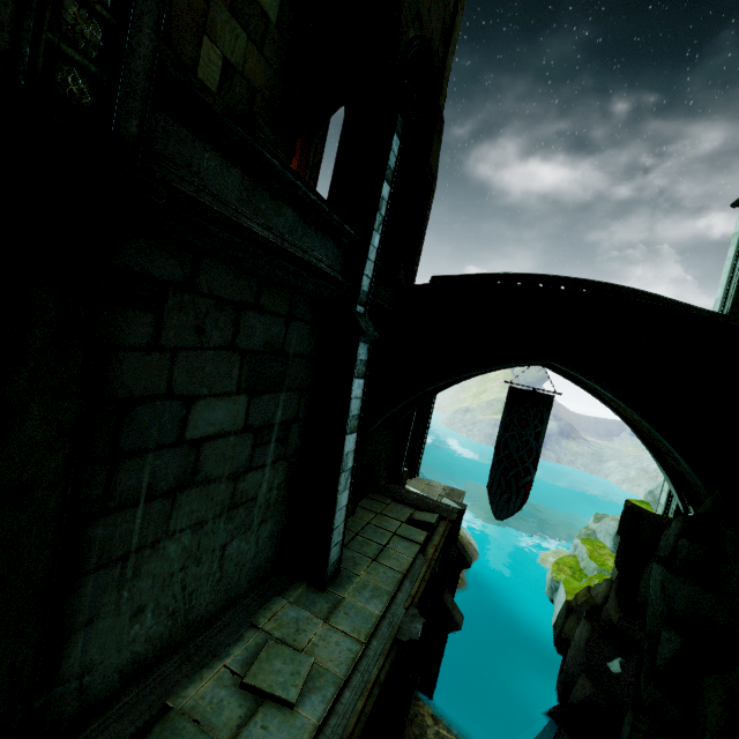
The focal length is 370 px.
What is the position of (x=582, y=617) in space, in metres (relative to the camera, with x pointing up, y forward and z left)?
(-9.10, 13.57, -7.82)

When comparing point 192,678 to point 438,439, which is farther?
point 438,439

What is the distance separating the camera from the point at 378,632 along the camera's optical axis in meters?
6.37

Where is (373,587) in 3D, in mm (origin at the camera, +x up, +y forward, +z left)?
(-4549, 7723, -84)

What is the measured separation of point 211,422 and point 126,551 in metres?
1.66

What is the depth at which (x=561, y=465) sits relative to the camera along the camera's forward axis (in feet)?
180

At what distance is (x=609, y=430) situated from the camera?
77.2 m

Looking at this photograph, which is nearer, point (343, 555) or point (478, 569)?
point (343, 555)

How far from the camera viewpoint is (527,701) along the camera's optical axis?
13695 millimetres

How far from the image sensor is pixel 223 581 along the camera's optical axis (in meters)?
5.88

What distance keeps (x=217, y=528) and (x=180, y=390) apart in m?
2.39

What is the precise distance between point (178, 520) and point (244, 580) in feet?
8.04

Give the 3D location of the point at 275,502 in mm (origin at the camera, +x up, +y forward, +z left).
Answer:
(-2456, 6805, 1733)

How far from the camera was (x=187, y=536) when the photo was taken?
16.2ft

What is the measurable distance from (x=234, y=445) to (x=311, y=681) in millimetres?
3578

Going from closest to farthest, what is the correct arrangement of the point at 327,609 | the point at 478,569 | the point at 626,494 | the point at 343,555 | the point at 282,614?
the point at 282,614, the point at 327,609, the point at 343,555, the point at 478,569, the point at 626,494

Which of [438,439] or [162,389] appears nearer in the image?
[162,389]

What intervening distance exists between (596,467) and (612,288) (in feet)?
169

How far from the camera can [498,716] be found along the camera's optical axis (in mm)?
12812

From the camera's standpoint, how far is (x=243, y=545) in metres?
6.16

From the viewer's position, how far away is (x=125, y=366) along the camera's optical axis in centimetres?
363

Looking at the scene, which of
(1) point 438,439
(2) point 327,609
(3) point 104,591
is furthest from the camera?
(1) point 438,439

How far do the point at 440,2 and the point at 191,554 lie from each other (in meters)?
12.5
